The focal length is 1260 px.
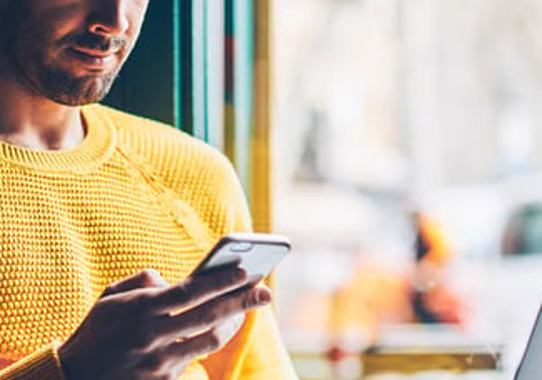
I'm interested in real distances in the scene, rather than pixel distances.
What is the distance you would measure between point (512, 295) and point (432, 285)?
2.35 metres

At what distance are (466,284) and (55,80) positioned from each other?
5182 mm

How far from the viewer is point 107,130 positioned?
56.2 inches

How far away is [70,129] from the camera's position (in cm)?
138

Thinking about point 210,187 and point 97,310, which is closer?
point 97,310

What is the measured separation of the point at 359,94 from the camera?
35.4 ft

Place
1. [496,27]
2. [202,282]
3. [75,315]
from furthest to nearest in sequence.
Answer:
1. [496,27]
2. [75,315]
3. [202,282]

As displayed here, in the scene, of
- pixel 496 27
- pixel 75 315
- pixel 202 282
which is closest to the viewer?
pixel 202 282

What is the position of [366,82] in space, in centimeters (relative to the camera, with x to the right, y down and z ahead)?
(81, -92, 1076)

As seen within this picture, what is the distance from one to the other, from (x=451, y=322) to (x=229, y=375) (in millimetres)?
3152

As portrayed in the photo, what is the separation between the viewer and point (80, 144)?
54.2 inches

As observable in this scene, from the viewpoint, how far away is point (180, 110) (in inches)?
68.0

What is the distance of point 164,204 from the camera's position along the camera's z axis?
1.40 meters

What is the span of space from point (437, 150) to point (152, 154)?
10789mm

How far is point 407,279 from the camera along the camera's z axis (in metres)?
5.41

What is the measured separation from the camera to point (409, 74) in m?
11.6

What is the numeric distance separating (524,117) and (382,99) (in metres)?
1.39

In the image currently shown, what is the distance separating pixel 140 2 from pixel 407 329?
123 inches

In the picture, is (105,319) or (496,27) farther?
(496,27)

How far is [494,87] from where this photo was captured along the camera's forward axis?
11504 millimetres

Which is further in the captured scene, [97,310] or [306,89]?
[306,89]

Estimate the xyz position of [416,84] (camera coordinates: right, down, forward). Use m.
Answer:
(1.37, -1.00, 11.85)

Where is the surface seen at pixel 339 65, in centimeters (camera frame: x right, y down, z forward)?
(54, -97, 985)
